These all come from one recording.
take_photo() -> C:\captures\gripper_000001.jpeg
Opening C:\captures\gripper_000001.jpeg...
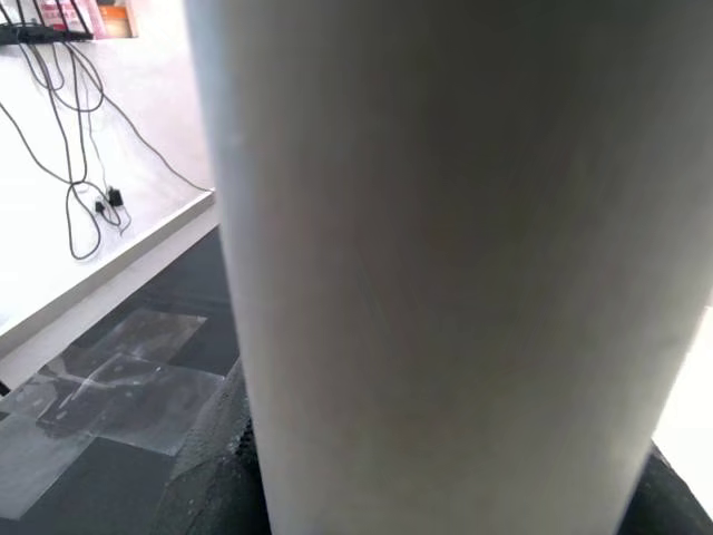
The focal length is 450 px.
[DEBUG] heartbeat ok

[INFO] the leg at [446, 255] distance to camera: 4.7 centimetres.
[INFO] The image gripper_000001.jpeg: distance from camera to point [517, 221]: 4.5 centimetres.
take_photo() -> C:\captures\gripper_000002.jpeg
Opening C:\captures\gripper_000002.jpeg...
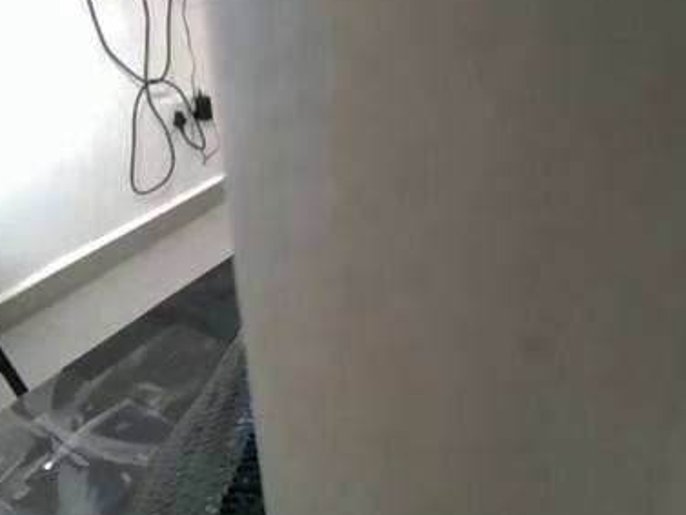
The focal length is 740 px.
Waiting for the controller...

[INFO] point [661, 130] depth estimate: 4.4 centimetres.
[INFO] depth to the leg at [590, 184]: 4.6 centimetres.
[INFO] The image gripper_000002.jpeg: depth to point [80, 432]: 27.4 centimetres.
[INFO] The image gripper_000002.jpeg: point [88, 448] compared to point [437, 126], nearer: Point [437, 126].
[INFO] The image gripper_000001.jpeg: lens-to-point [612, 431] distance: 5.8 centimetres.
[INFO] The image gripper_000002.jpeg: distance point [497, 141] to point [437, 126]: 0.4 centimetres.
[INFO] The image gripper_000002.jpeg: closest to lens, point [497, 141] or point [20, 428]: Point [497, 141].
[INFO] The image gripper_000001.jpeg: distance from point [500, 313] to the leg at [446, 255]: 0.9 centimetres.
